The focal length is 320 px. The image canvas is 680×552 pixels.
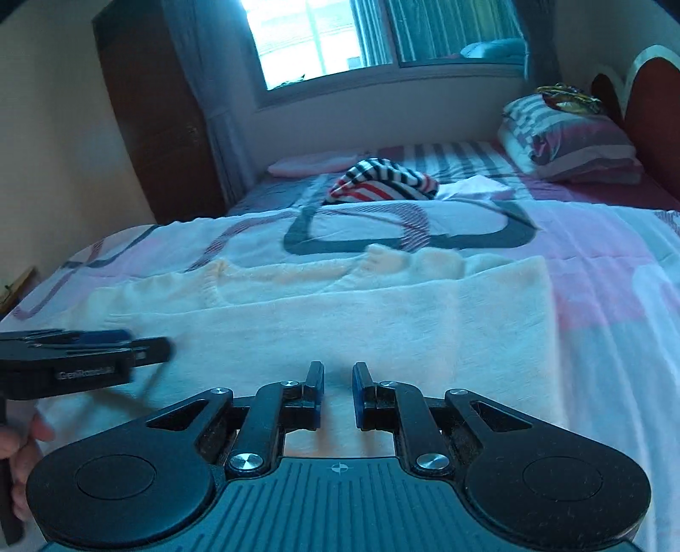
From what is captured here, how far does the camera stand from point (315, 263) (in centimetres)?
26.6

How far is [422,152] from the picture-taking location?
1.45 m

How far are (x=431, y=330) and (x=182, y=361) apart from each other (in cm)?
16.8

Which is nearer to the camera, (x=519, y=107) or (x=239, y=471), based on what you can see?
(x=239, y=471)

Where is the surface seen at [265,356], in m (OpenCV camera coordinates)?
(-0.047, 0.040, 0.192)

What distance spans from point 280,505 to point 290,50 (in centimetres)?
223.8

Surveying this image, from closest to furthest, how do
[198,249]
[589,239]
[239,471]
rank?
[239,471], [589,239], [198,249]

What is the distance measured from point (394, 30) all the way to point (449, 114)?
624mm

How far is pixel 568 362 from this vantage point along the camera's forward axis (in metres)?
0.14

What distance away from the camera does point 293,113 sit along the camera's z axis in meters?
1.65

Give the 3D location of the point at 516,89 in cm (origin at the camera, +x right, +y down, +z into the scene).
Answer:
(98.0, -113.5, 129.3)

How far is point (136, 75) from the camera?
1510 mm

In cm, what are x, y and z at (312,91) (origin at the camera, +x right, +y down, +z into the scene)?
(-16.7, -118.0, 157.9)

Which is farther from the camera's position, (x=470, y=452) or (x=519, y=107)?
(x=519, y=107)

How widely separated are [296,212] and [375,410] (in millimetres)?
320

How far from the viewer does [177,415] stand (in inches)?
2.89

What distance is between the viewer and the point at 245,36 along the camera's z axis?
4.706ft

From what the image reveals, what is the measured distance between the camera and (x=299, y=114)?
5.401 ft

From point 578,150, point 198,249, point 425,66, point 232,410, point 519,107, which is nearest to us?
point 232,410

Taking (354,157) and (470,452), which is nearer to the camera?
(470,452)

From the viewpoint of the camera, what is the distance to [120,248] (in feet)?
1.41

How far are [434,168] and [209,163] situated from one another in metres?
1.40

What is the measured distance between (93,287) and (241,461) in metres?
0.43
